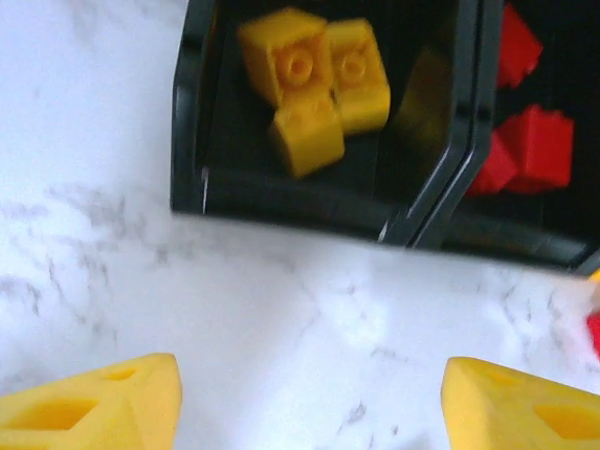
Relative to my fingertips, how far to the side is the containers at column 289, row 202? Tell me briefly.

It's 1 centimetre to the left.

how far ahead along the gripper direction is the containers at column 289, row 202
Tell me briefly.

About 11 centimetres.

